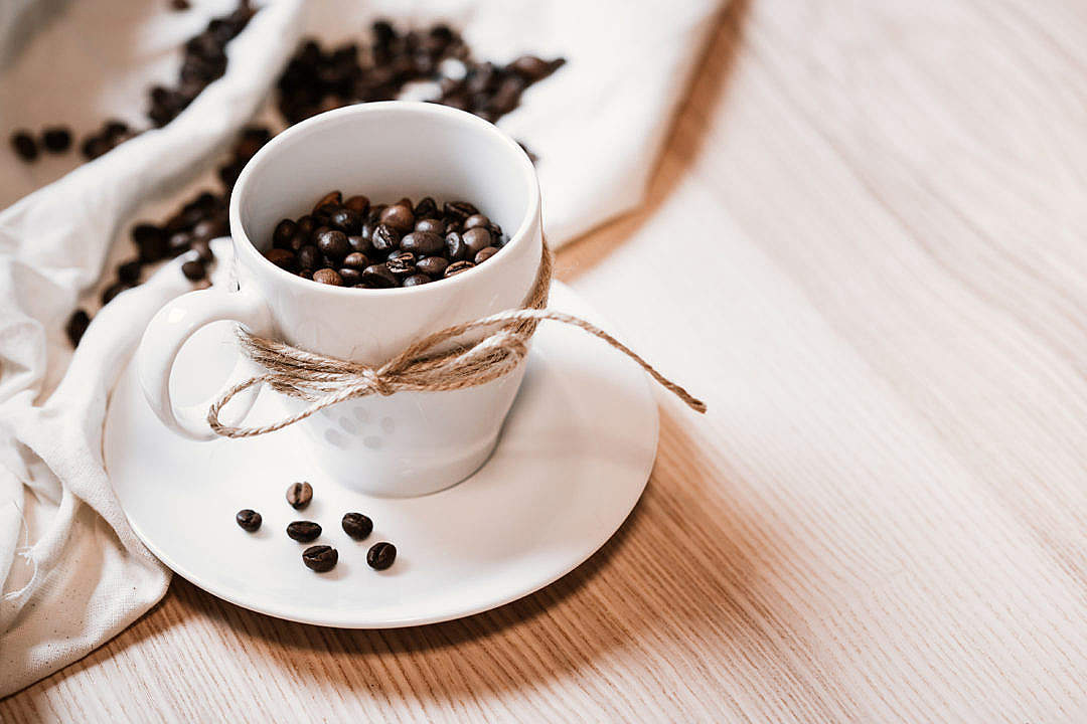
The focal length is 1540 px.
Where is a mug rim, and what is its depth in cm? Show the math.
Location: (379, 108)
Edges: (231, 205), (533, 171)
Size in the image = sqrt((533 - 231)^2 + (205 - 171)^2) = 304 px
Actual size ≈ 7.3 cm
Depth = focal length * actual size / size in the image = 1540 * 7.3 / 304 = 37.0 cm
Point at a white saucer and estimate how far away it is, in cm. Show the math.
Location: (434, 535)
Edges: (130, 518), (651, 466)
Size in the image = sqrt((651 - 130)^2 + (518 - 466)^2) = 524 px
Actual size ≈ 13.1 cm
Depth = focal length * actual size / size in the image = 1540 * 13.1 / 524 = 38.5 cm
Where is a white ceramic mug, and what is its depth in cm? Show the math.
Location: (368, 316)
Edges: (316, 463), (427, 105)
Size in the image = sqrt((427 - 316)^2 + (463 - 105)^2) = 375 px
Actual size ≈ 9.0 cm
Depth = focal length * actual size / size in the image = 1540 * 9.0 / 375 = 37.0 cm
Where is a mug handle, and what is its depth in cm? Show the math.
Location: (176, 338)
Edges: (162, 421), (226, 292)
Size in the image = sqrt((226 - 162)^2 + (421 - 292)^2) = 144 px
Actual size ≈ 3.3 cm
Depth = focal length * actual size / size in the image = 1540 * 3.3 / 144 = 35.3 cm
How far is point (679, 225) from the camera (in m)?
0.49
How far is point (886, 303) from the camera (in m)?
0.46
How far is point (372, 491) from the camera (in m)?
0.39
